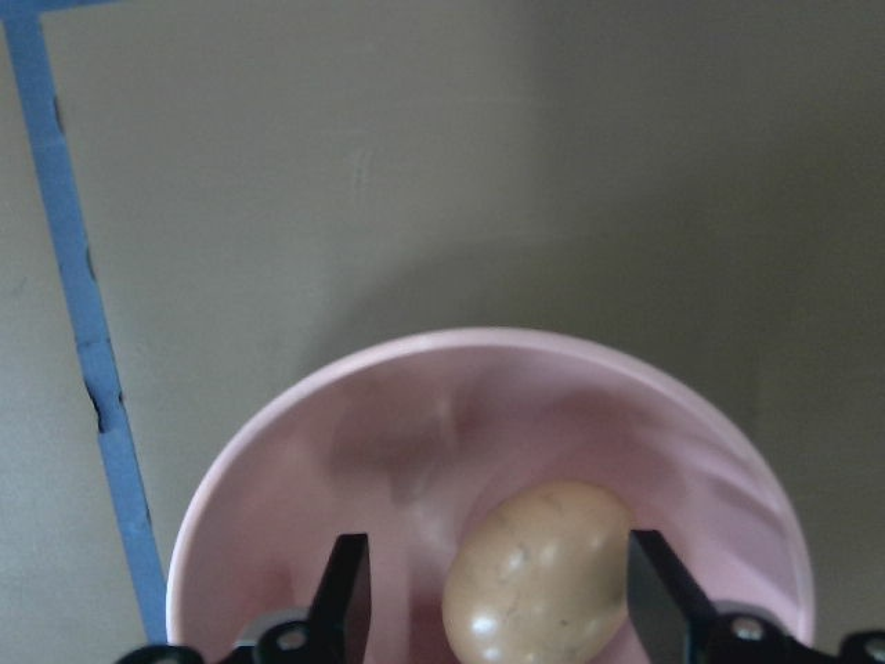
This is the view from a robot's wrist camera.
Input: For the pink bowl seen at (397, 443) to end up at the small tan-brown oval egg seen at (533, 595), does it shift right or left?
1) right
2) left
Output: 1)
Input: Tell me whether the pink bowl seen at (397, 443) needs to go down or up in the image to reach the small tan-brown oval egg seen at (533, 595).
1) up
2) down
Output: 2)
